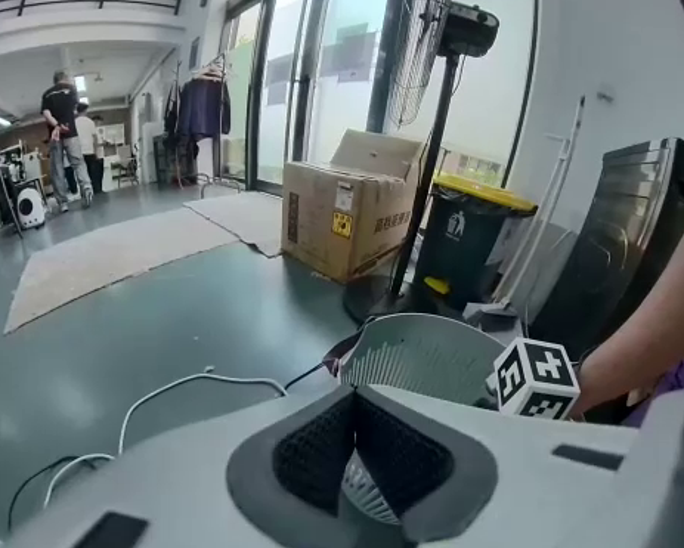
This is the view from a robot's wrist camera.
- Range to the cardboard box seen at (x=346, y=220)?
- 87.4 centimeters
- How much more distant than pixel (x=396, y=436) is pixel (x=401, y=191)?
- 96.3 centimeters
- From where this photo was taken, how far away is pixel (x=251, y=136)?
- 224.7 centimeters
